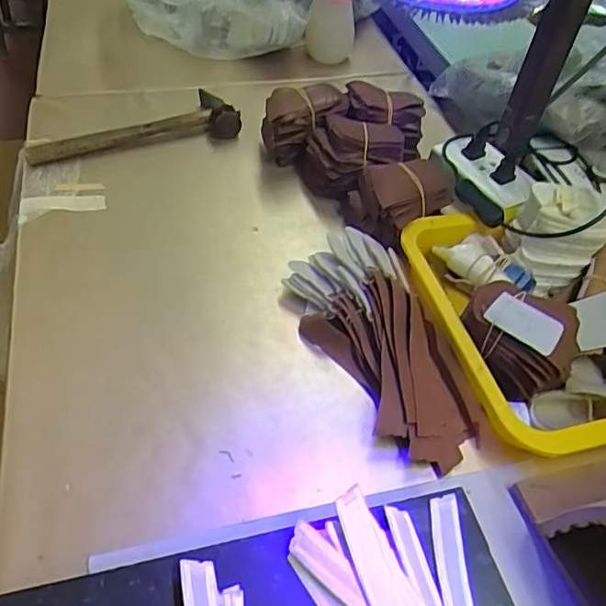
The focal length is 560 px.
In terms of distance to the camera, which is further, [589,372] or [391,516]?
[589,372]

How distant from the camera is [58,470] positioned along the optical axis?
1.336 feet

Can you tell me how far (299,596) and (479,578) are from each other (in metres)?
0.108

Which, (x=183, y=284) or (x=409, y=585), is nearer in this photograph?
(x=409, y=585)

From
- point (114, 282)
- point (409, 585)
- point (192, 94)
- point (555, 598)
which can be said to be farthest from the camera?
point (192, 94)

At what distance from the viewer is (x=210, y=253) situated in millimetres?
567

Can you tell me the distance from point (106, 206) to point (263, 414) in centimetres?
29.8

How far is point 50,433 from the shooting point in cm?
42.7

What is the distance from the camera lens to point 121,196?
0.607m

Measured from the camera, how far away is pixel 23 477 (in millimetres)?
400

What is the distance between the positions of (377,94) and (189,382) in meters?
0.396

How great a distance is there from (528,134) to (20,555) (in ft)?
2.046

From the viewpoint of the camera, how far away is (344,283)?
1.647ft

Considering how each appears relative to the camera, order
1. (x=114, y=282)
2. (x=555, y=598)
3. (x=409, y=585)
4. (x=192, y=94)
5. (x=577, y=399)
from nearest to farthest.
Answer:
(x=409, y=585) → (x=555, y=598) → (x=577, y=399) → (x=114, y=282) → (x=192, y=94)

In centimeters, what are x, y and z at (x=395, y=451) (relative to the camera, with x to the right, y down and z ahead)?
(7.0, 11.3, 42.9)

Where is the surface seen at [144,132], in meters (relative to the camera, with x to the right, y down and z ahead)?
(-0.186, -0.201, 0.663)

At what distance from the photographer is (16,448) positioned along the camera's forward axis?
1.365ft

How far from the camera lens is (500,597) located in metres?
0.333

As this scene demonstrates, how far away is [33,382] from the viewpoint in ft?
1.496

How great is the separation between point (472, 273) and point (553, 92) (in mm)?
257

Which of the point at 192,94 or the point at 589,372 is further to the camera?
the point at 192,94

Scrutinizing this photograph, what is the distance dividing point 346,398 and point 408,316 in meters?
0.092

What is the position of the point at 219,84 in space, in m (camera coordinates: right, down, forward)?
(-0.115, -0.304, 0.781)
